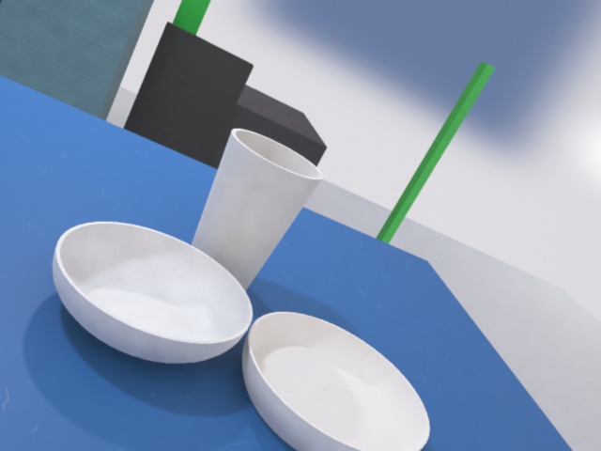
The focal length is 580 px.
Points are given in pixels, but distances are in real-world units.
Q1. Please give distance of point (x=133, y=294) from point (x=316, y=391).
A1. 14 cm.

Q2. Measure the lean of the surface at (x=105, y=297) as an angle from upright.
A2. 90°.

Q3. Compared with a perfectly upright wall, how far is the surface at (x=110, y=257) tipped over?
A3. 46°.

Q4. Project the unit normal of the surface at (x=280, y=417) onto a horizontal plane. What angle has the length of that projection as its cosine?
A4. 14°.

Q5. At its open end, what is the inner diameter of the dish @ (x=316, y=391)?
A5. 13 cm.

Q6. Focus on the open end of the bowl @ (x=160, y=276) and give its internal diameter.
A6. 12 cm.

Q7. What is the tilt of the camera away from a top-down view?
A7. 73°.

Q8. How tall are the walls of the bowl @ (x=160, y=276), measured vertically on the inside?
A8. 3 cm.

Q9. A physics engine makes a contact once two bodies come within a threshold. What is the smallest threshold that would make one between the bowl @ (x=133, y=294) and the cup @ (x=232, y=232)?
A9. 2 cm.

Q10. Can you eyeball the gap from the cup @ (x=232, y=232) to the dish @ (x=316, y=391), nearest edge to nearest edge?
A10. 5 cm.

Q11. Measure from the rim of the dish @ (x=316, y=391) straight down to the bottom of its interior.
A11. 2 cm.

